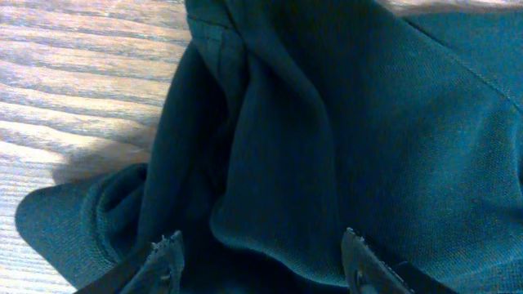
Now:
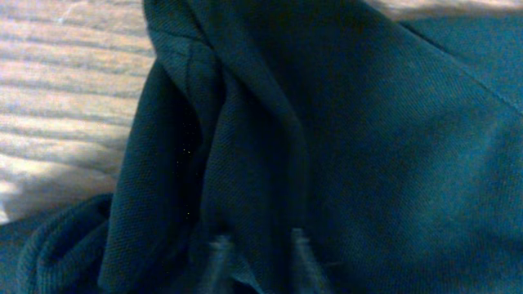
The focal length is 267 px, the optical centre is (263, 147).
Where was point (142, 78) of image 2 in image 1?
[174, 64]
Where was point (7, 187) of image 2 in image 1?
[57, 158]
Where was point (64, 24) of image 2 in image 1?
[109, 17]
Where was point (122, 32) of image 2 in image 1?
[159, 24]
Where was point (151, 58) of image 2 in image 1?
[183, 47]
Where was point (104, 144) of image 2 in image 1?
[140, 121]
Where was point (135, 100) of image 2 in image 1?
[167, 83]
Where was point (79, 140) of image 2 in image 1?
[119, 118]
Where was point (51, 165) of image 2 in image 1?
[95, 139]
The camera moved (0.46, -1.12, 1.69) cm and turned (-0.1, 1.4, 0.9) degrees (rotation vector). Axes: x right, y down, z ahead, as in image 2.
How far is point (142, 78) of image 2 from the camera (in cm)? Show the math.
In image 1: (174, 64)
Lens distortion: small
Corrected for the turn = (174, 64) rotated by (0.1, -1.4, -0.9) degrees = (165, 64)
Disparity in x = 165 − 142 = 23 px
Pixels from centre = 165 − 263 = -98 px
Depth = (focal length × move right − pixels from centre × move ahead) / disparity = (267 × 0.46 − (-98) × 1.69) / 23 = (122.82 − (-165.62)) / 23 = 288.44 / 23 = 12.5 cm
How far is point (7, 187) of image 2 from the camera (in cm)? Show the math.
In image 1: (57, 158)
Lens distortion: small
Corrected for the turn = (57, 158) rotated by (0.1, -1.4, -0.9) degrees = (47, 161)
Disparity in x = 47 − 7 = 40 px
Pixels from centre = 47 − 263 = -216 px
Depth = (focal length × move right − pixels from centre × move ahead) / disparity = (267 × 0.46 − (-216) × 1.69) / 40 = (122.82 − (-365.04)) / 40 = 487.86 / 40 = 12.2 cm
